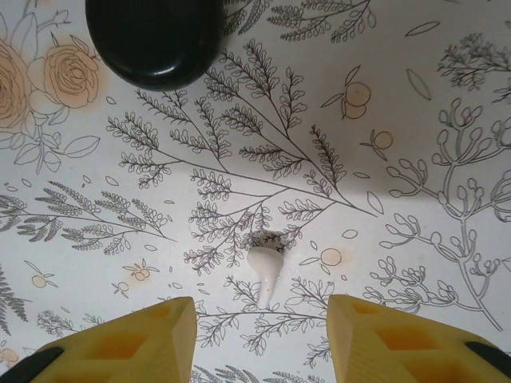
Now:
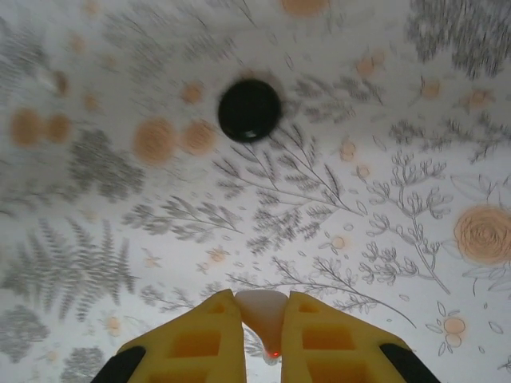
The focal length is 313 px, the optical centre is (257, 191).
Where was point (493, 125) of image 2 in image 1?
out of view
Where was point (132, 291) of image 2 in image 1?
[24, 317]
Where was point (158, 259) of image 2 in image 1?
[51, 276]
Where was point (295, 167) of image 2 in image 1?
[257, 131]
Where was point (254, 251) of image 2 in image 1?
[196, 268]
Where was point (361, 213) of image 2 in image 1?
[373, 211]
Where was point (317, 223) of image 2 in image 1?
[297, 227]
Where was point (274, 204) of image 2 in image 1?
[222, 195]
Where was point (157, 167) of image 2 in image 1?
[12, 131]
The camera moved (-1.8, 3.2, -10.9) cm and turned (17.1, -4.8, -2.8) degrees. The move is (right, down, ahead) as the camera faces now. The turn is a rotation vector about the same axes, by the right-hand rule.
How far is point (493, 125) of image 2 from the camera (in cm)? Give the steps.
Match in image 1: out of view, so can't triangulate
Depth by eye ≈ 20.5 cm
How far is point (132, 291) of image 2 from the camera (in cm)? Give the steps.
Match in image 1: (24, 317)
Lens distortion: small
With the camera's turn undone = (24, 317) rotated by (-17.1, 4.8, 2.8) degrees = (17, 418)
Disparity in y = 418 − 291 = 127 px
Pixels from centre = 418 − 191 = 227 px
Depth = (focal length × move down − pixels from centre × move ahead) ÷ disparity = (313 × 3.2 − 227 × (-10.9)) ÷ 127 = (1001.6 − (-2474.3)) ÷ 127 = 3475.9 ÷ 127 = 27.4 cm
